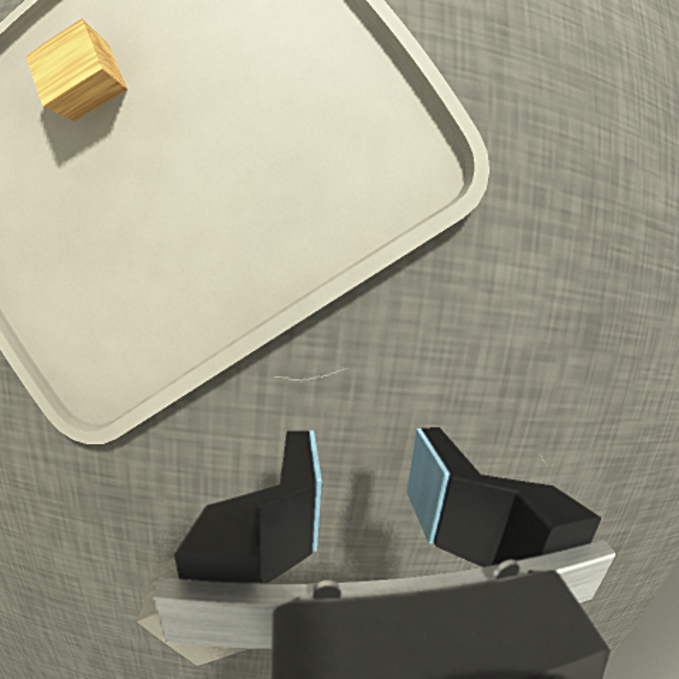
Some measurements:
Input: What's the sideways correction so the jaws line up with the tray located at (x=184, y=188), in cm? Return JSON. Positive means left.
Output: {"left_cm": 6.1}
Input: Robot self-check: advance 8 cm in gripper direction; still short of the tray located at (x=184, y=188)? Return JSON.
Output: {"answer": false}
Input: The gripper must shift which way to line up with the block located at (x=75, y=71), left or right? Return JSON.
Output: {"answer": "left"}
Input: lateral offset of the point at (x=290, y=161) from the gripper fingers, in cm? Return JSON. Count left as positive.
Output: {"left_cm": 2.1}
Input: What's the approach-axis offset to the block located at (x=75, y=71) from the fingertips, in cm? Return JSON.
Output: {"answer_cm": 2.8}
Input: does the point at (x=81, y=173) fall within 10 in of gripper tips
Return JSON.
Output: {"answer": true}
